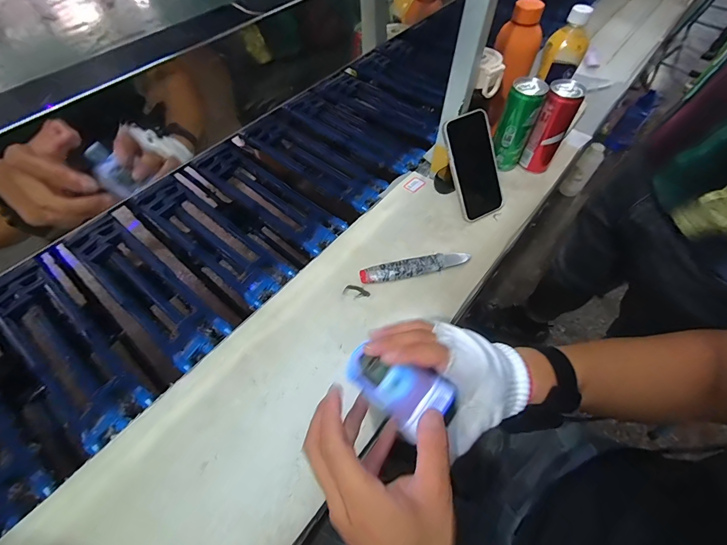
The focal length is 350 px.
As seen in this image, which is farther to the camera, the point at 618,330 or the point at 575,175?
the point at 575,175

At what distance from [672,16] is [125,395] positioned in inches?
67.63

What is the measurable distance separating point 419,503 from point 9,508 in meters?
0.504

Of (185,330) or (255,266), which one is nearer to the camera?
(185,330)

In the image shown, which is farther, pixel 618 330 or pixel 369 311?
pixel 618 330

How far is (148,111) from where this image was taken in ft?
2.487

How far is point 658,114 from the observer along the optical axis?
6.114ft

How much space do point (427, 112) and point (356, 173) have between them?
0.293m

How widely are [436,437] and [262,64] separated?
895 mm

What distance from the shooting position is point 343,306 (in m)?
0.493

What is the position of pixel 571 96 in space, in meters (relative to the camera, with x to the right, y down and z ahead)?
(0.317, -0.269, 0.527)

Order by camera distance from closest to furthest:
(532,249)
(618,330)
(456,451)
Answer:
(456,451)
(618,330)
(532,249)

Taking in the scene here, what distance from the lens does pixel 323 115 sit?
842mm

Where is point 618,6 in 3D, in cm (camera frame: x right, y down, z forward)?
(79.1, -82.3, 106.9)

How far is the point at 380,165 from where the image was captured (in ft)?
2.490

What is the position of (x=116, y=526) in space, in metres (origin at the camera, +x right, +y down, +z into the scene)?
(-0.248, 0.256, 0.348)

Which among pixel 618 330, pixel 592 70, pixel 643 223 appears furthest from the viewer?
pixel 592 70

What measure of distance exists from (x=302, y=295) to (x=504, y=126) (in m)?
0.438

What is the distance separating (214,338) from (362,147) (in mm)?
521

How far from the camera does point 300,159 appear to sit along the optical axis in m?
0.762

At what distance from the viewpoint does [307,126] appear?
2.666 ft

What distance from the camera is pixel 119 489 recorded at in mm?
364

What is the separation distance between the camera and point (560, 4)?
111.5 centimetres
